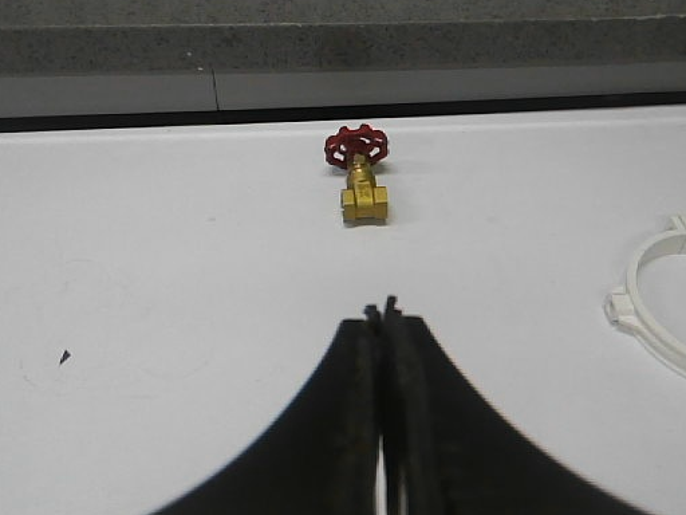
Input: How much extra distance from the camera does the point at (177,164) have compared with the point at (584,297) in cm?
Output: 9.4 cm
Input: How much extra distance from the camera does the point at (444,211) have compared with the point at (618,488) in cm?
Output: 14.6 cm
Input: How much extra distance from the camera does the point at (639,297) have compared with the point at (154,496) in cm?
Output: 6.4 cm
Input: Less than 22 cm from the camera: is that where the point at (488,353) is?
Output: no
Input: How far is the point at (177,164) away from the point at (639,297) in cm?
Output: 36.7 cm
